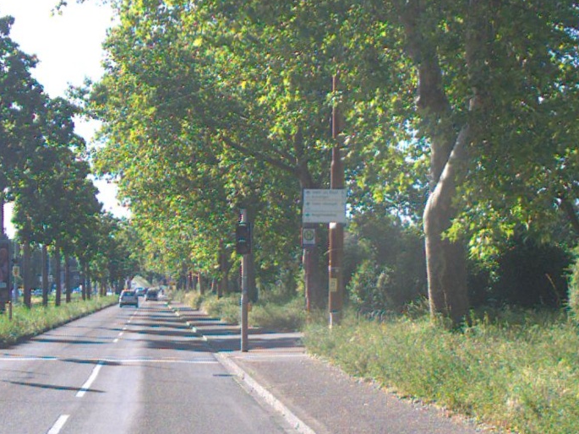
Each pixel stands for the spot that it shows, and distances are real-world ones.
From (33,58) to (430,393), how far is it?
33.5 metres

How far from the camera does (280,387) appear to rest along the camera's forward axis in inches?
768

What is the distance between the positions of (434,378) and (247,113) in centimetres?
3039

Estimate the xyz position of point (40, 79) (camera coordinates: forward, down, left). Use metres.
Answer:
(47.36, -4.59, 8.71)

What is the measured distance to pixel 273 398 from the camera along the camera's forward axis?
1917 cm

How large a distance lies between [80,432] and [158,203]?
2273 inches

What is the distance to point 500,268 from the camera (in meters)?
45.2

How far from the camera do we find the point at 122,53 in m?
42.7

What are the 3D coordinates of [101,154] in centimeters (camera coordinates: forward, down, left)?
(6241, -272, 862)

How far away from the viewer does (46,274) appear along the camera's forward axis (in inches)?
2665

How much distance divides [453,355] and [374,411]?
88.7 inches

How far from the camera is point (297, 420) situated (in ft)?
52.2

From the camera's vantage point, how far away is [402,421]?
1460cm

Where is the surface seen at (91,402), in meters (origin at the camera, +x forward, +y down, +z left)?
(17.89, 2.35, 2.62)

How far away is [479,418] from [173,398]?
220 inches

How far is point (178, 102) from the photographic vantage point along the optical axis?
41755mm

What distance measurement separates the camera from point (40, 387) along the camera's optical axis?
65.7ft
